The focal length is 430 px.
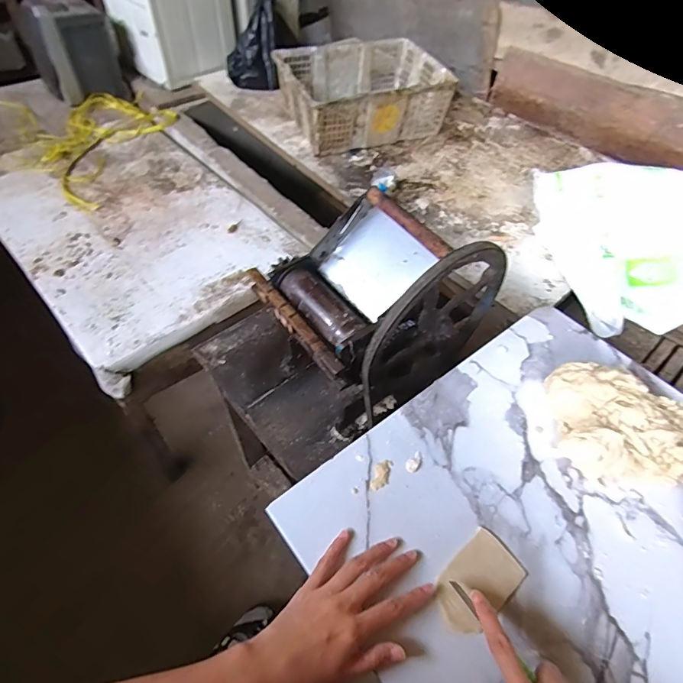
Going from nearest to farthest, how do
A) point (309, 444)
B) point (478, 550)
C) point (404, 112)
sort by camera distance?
point (478, 550) → point (309, 444) → point (404, 112)

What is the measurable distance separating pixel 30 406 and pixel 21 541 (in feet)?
1.316

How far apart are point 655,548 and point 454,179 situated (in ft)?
3.415

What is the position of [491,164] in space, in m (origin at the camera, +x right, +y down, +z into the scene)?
(0.451, -0.532, 1.281)

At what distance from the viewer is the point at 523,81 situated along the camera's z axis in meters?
1.408

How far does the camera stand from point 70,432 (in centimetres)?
129.7

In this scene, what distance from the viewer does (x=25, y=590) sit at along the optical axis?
1.112 meters

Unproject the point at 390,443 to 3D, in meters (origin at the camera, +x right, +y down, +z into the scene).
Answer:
(0.056, 0.117, 0.489)

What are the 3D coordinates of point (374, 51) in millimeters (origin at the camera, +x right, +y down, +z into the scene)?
(109, -950, 1396)

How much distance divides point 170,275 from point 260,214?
29.6cm

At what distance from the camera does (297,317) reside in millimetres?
601

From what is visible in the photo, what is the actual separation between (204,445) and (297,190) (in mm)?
1086

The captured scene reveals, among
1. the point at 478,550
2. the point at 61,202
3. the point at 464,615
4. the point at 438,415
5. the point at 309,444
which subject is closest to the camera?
the point at 464,615

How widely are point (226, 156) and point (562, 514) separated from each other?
125.0cm

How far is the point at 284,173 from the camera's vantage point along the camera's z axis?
5.791 feet

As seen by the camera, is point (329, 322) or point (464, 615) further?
point (329, 322)

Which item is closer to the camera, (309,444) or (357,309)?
(357,309)

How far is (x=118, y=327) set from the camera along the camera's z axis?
0.882 metres

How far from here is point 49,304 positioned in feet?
2.997

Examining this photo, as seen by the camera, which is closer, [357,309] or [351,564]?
[351,564]

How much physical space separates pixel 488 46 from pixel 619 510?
61.03 inches

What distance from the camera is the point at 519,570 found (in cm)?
40.6

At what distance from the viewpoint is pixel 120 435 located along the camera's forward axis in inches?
49.22
